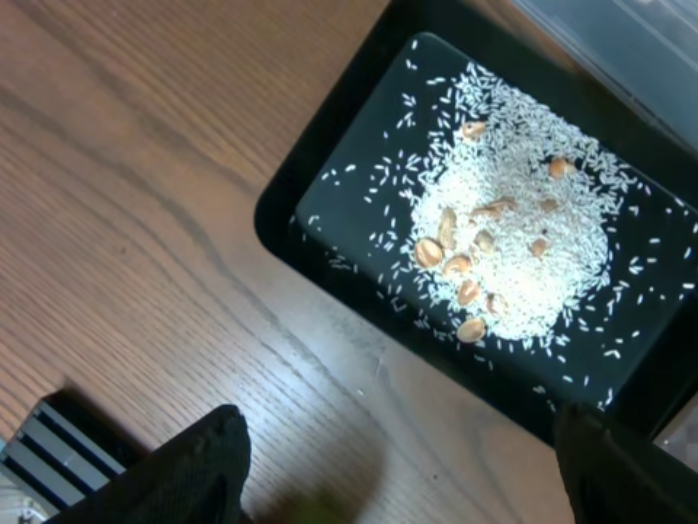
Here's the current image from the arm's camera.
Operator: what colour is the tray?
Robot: The tray is black.
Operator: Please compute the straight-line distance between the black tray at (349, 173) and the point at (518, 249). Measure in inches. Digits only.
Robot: 4.8
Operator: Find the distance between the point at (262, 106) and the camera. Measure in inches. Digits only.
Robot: 13.0
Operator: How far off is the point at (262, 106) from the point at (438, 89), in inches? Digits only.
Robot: 4.7
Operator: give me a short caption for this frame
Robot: Wrist-camera view of white grains and brown nut-like pieces scattered in a tray on a wooden table.
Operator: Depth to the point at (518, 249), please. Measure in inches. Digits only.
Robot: 11.9
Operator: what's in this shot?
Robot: A tray on a wood-grain surface holds a pile of white rice-like grains with some brown nut-like pieces on top, with dark gripper fingers at the bottom edge and a clear plastic container at the top right.
